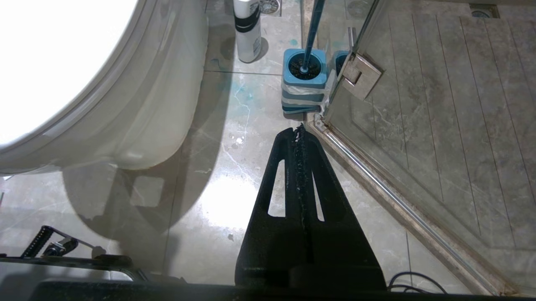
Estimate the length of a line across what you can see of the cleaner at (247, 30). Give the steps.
Physical size ≈ 7.0 cm
Opposite edges: (235, 31), (260, 30)
Apparent size = √((260 - 235)² + (31 - 30)²) = 25 px
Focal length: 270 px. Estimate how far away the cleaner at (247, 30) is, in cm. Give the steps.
Distance from the camera = focal length · physical size / apparent size = 270 · 7.0 / 25 = 75.6 cm
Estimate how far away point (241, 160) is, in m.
0.737
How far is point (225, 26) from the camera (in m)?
0.889
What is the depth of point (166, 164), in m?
0.732
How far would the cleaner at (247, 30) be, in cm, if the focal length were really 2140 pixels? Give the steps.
Distance from the camera = focal length · physical size / apparent size = 2140 · 7.0 / 25 = 599.2 cm
